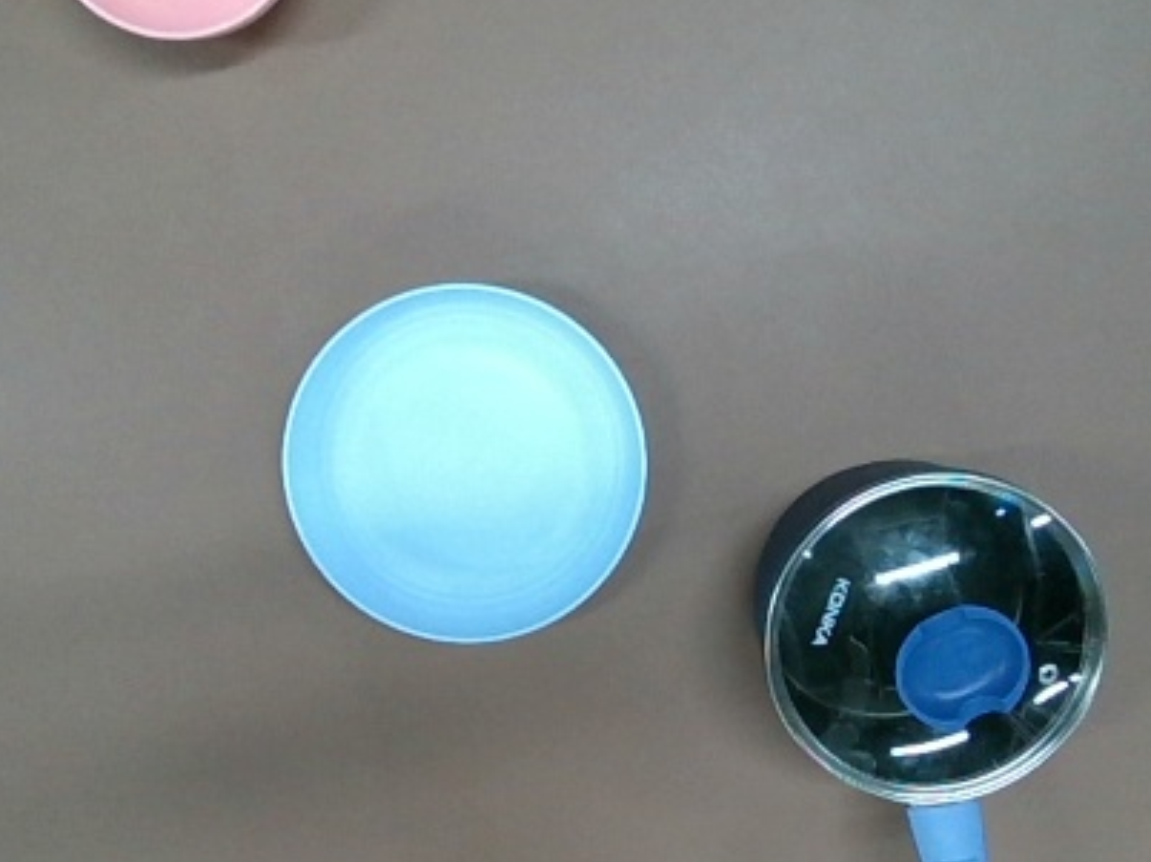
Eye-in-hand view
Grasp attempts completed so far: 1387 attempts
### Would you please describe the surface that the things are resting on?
A plain grey-brown surface

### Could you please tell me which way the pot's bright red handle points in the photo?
It points down, but it's blue, not red.

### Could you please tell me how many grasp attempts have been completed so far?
So far, 1387 grasp attempts have been completed.

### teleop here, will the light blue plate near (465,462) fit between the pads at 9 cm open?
no

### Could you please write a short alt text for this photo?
A light blue plate and a dark lidded pot sit on a plain surface, with the edge of a pink dish at the top.

